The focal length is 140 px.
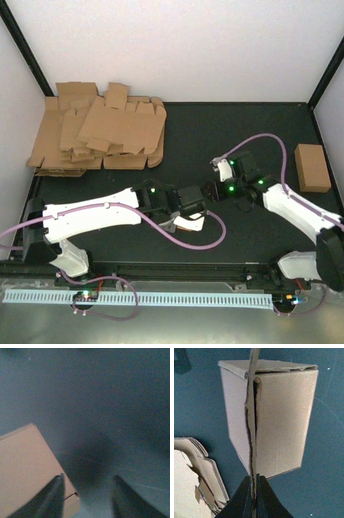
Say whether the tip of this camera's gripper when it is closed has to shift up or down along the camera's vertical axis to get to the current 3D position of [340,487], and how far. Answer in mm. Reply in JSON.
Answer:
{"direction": "down", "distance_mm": 70}

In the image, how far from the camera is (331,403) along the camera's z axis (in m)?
0.214

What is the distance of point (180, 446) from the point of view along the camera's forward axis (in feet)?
1.337

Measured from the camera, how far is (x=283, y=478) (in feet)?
1.035

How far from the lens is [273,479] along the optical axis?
1.083 feet

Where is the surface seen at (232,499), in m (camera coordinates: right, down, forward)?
(-0.012, 0.029, 0.060)

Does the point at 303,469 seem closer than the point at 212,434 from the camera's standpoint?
Yes

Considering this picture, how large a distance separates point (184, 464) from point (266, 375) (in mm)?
408

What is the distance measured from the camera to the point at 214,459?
391mm

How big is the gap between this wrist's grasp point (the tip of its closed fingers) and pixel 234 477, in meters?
0.312

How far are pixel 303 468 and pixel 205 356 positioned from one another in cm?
29.4

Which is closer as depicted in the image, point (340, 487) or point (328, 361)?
point (328, 361)

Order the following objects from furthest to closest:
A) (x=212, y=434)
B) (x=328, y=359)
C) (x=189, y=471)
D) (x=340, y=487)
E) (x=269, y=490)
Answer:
(x=189, y=471)
(x=212, y=434)
(x=340, y=487)
(x=328, y=359)
(x=269, y=490)

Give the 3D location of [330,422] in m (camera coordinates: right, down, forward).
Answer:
(0.114, -0.016, 0.227)

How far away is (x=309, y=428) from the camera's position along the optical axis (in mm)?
244

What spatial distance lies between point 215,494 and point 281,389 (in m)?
0.445

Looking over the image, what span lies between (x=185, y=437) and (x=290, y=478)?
31.5 cm

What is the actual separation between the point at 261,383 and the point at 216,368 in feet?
0.705

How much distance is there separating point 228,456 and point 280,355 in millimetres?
258

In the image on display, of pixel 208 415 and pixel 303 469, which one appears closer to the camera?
pixel 303 469

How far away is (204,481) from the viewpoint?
441 mm

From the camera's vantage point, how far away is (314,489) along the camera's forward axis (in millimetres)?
295

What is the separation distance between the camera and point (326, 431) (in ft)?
0.768

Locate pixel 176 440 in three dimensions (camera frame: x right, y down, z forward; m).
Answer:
(-0.247, 0.022, 0.405)

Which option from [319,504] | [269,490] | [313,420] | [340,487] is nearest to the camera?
[269,490]

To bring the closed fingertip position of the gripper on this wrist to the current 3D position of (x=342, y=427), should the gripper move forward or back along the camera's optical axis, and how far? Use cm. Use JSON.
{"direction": "forward", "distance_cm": 12.7}

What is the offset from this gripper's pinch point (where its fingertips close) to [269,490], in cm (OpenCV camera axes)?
(0.8, -0.6, -2.8)
